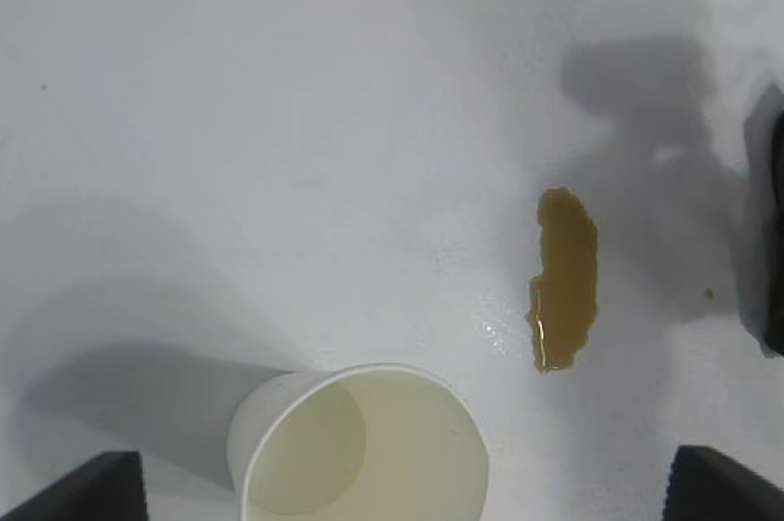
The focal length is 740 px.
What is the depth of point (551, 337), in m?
0.307
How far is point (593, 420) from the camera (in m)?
0.318
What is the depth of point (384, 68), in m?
0.272
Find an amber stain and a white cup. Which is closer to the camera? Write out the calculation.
Amber stain: pixel (564, 294), depth: about 30.9 cm
White cup: pixel (358, 464), depth: about 27.2 cm
Comparison: 27.2 < 30.9
Closer: white cup
